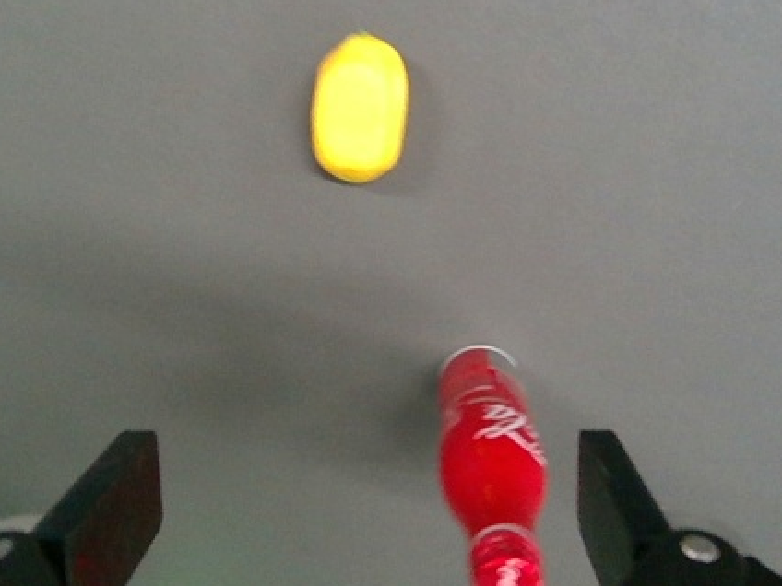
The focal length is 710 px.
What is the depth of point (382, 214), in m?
0.429
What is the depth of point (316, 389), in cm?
44.7
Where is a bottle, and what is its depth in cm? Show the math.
Position in the image: (493, 467)
Edge pixels: (441, 481), (545, 481)
Size in the image = 545 - 441 = 104 px
True size ≈ 4.6 cm
Distance = focal length × true size / size in the image = 710 × 4.6 / 104 = 31.4 cm
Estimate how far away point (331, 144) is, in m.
0.381
